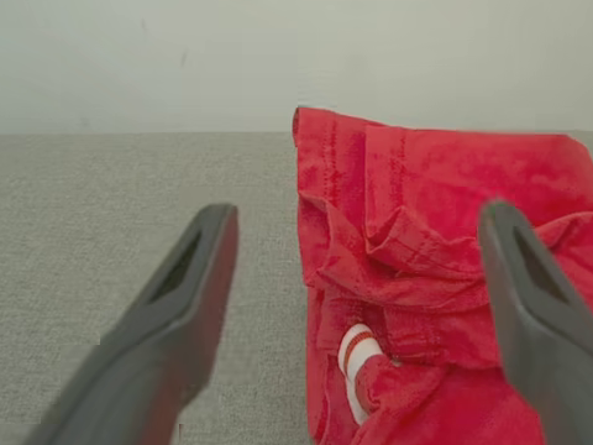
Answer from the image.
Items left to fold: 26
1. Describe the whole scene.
A crumpled red cloth lies on a grey textured surface, with a small white part with a reddish stripe showing near its lower left. A pale, plain wall runs along the top. Two blurry grey gripper fingers reach in from the bottom left and bottom right.
2. How far is the garment seen at (451, 293) from me, looking through this camera, in inches?
8.9 inches
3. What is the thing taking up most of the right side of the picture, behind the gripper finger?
A crumpled piece of red fabric
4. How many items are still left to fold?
26 items
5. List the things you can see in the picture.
Crumpled cloth, grey surface, pale wall, two gripper fingers
6. Compute the depth of the spot at pixel (237, 407) in camera coordinates. Give it in inches.
10.7 inches
